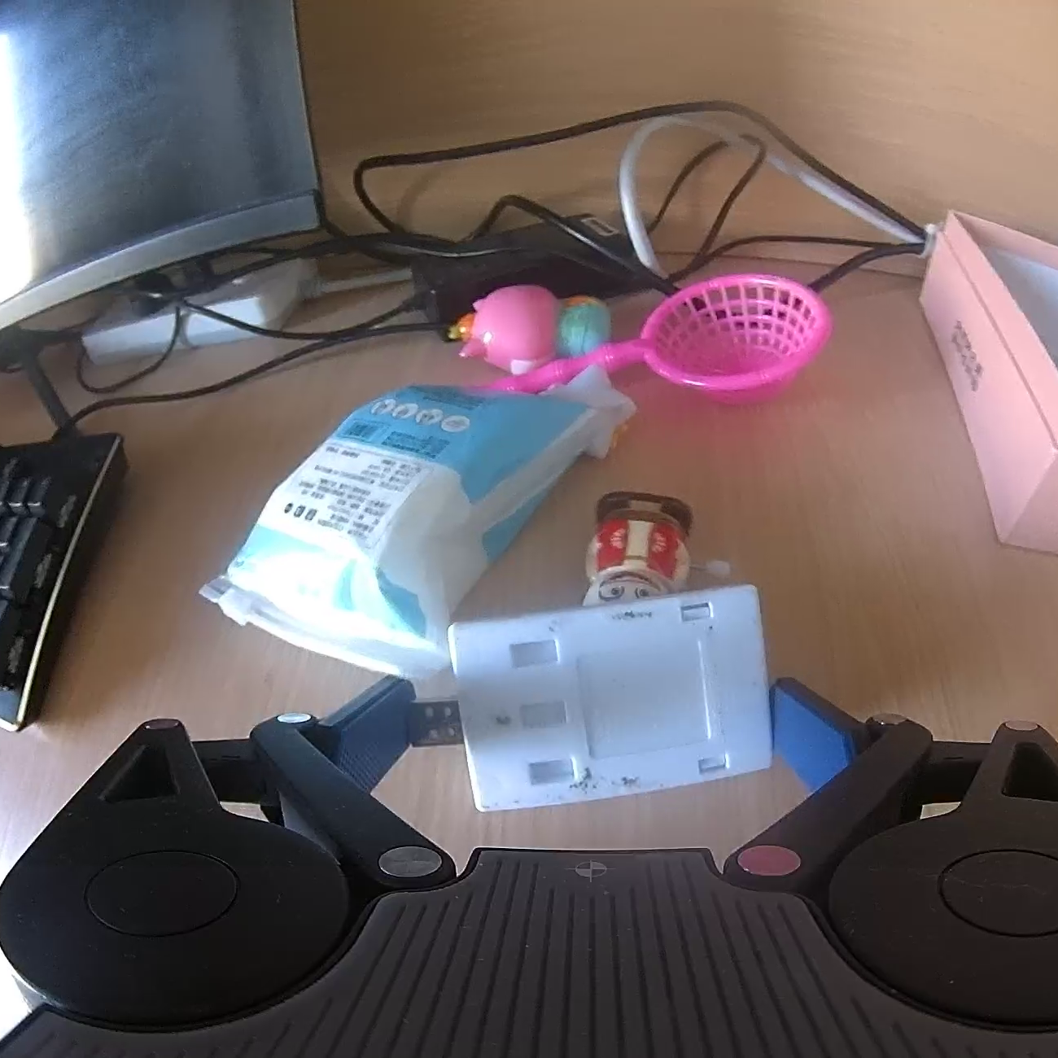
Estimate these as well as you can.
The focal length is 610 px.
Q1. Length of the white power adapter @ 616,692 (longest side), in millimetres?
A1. 73 mm.

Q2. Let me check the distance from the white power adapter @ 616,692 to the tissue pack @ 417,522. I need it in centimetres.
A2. 7.0 cm.

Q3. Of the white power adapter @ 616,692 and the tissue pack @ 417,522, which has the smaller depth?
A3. The white power adapter.

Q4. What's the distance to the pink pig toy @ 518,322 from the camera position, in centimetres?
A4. 24.7 cm.

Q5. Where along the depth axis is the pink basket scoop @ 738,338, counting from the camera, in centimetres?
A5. 26.5 cm.

